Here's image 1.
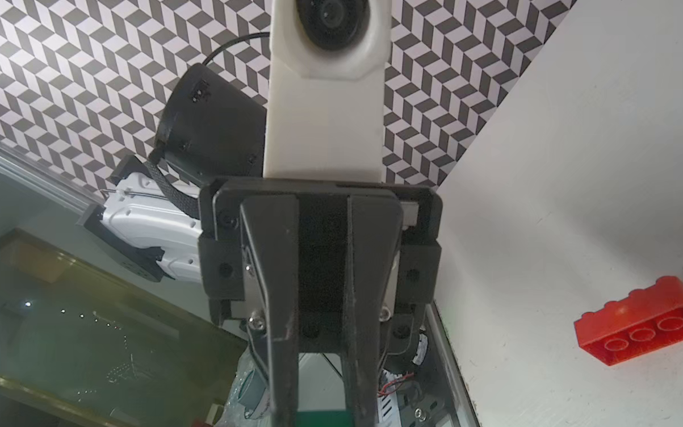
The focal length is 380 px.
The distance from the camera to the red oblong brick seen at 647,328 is 22.9 cm.
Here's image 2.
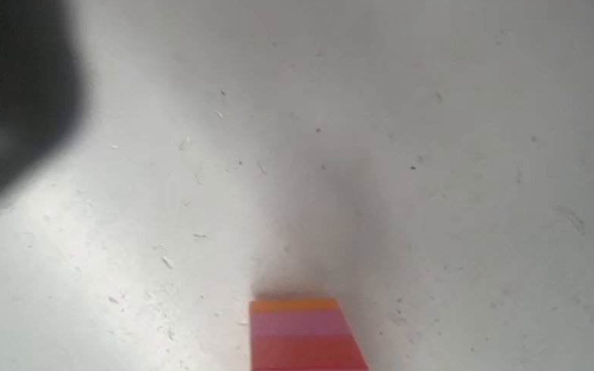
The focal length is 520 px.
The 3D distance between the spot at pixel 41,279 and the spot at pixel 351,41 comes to 13.7 cm.
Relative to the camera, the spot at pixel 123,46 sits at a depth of 16.8 cm.
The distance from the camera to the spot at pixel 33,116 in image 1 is 58.9 cm.
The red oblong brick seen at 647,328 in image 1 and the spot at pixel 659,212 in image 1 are 9.1 cm apart.
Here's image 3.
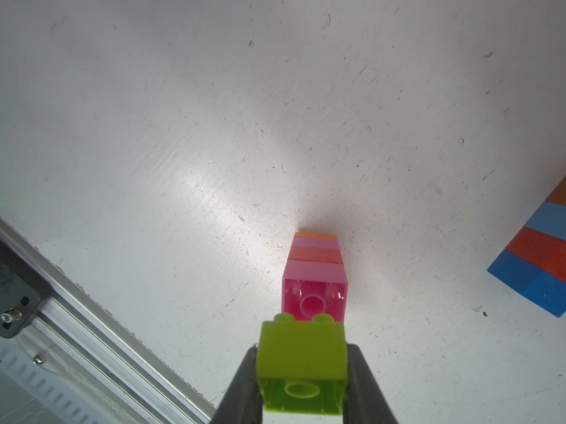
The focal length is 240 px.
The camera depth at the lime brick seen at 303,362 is 7.4 cm.
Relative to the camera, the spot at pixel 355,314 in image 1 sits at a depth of 11.3 cm.
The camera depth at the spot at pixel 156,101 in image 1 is 59.1 cm.
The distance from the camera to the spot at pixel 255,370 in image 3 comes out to 7.4 cm.
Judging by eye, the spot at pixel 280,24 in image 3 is 15.2 cm from the camera.
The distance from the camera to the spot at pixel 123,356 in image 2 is 18.7 cm.
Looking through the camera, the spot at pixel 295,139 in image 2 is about 18.3 cm away.
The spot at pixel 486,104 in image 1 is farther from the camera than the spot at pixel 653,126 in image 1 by 29.9 cm.
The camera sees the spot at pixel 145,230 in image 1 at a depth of 34.0 cm.
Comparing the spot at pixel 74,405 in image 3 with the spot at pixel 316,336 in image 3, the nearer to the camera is the spot at pixel 316,336 in image 3.
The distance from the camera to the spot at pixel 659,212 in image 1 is 28.1 cm.
